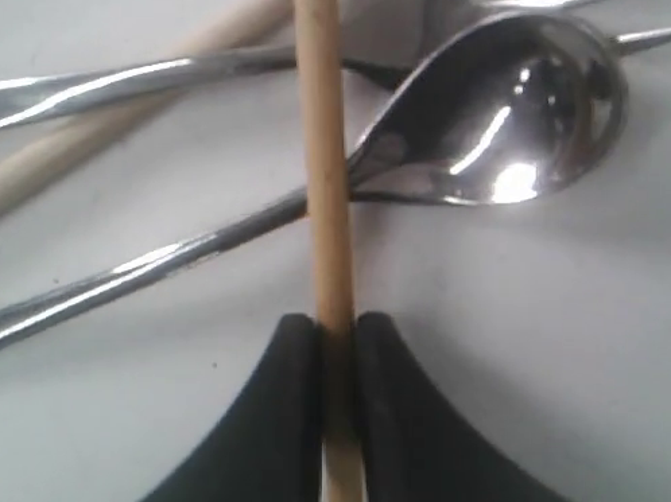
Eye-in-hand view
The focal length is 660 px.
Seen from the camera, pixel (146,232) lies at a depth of 143 millimeters.
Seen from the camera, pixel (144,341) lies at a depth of 149 millimeters.
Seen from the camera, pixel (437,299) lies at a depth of 137 millimeters.
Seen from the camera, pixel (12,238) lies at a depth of 149 millimeters.
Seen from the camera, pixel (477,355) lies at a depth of 138 millimeters.
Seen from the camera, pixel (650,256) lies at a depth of 130 millimeters.
